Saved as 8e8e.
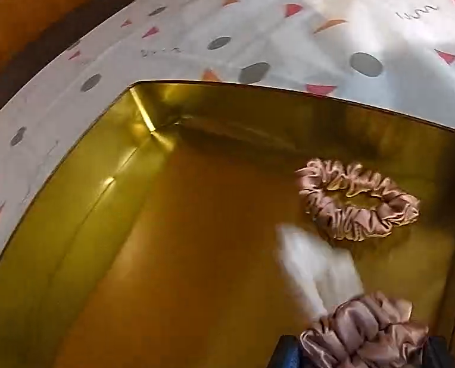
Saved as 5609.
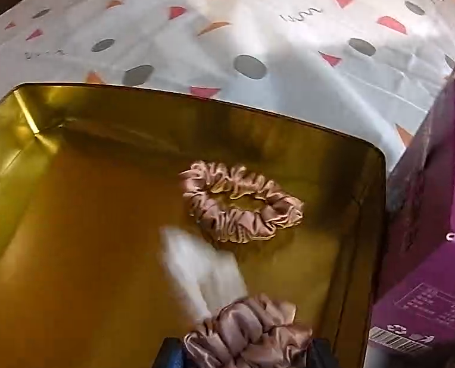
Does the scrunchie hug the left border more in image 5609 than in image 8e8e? Yes
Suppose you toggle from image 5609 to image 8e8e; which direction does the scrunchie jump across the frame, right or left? Right
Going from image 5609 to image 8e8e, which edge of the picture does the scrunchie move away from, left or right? Left
